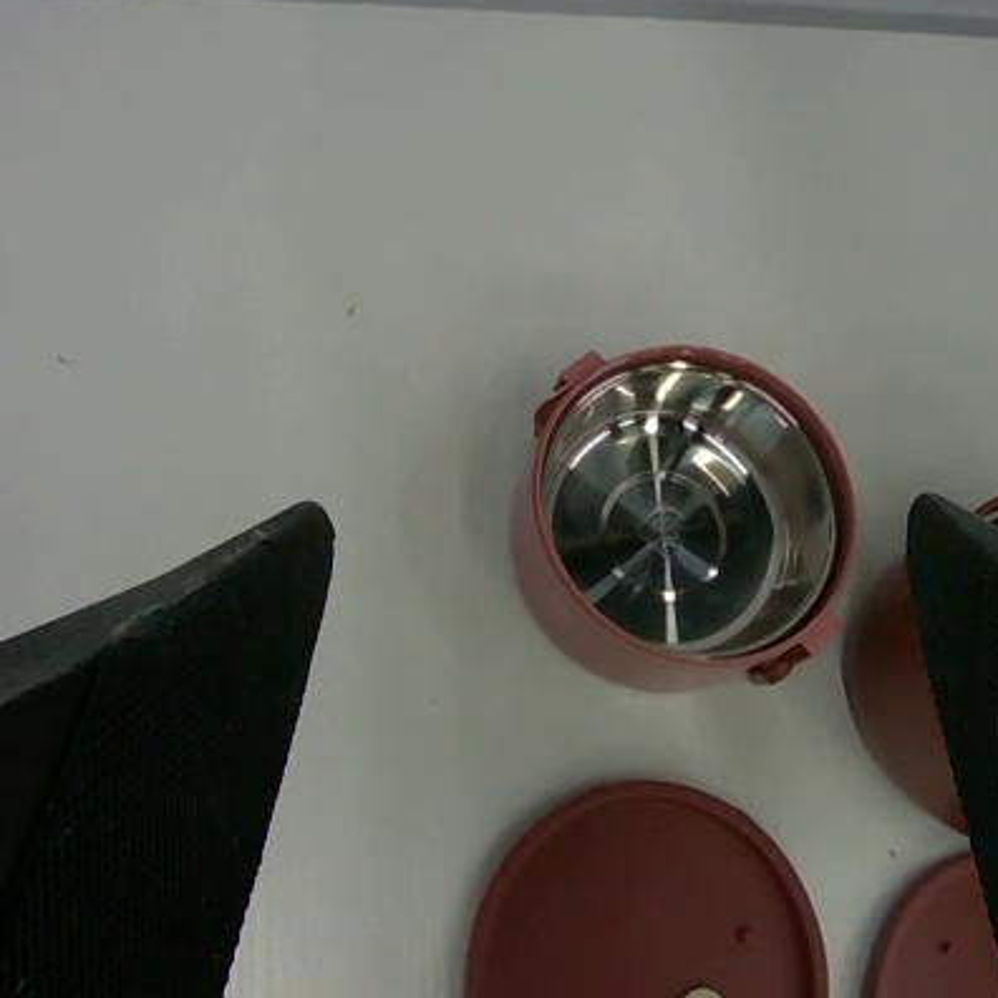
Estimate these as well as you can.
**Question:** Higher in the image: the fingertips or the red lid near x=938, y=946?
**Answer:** The fingertips

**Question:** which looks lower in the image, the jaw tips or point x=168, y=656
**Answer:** Point x=168, y=656

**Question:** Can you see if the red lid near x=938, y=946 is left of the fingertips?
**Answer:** No

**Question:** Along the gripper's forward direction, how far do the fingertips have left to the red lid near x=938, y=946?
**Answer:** 0.005 metres

